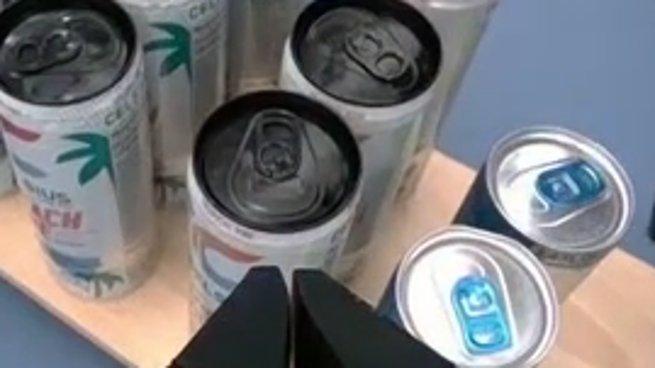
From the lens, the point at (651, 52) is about 61.8 cm away.
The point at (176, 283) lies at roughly 40.2 cm from the camera.
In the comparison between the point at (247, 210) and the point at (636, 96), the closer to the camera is the point at (247, 210).
